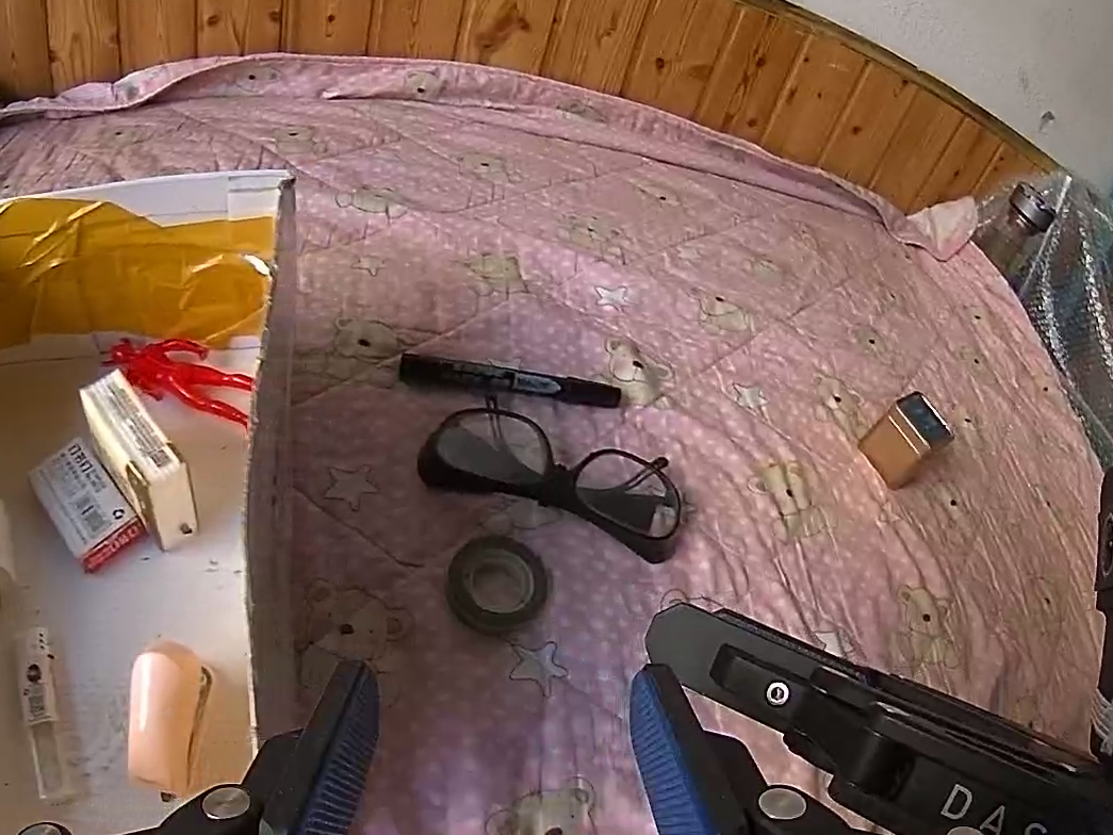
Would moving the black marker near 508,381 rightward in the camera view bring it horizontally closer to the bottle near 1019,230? yes
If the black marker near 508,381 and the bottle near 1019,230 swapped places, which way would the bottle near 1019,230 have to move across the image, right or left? left
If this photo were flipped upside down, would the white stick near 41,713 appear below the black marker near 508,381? no
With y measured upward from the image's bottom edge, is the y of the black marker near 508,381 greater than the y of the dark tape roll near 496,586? yes
